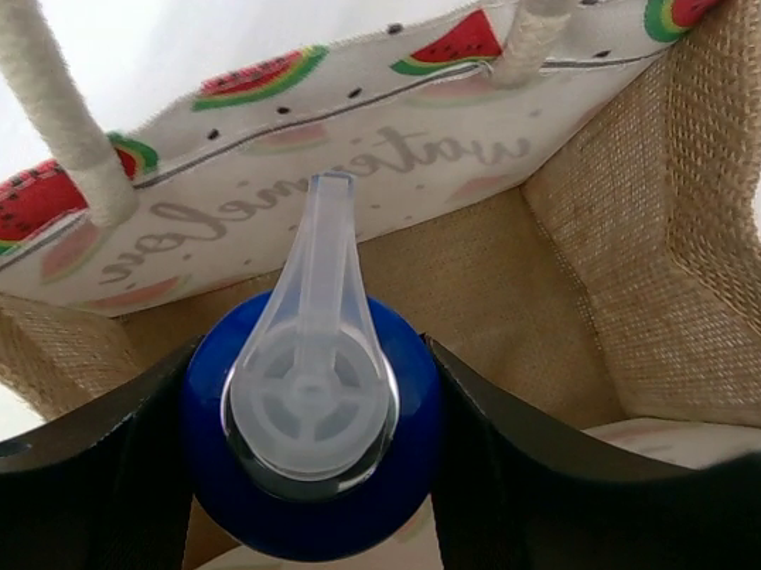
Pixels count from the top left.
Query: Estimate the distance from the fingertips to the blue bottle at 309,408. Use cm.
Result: 5.7 cm
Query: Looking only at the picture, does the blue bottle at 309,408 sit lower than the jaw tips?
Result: yes
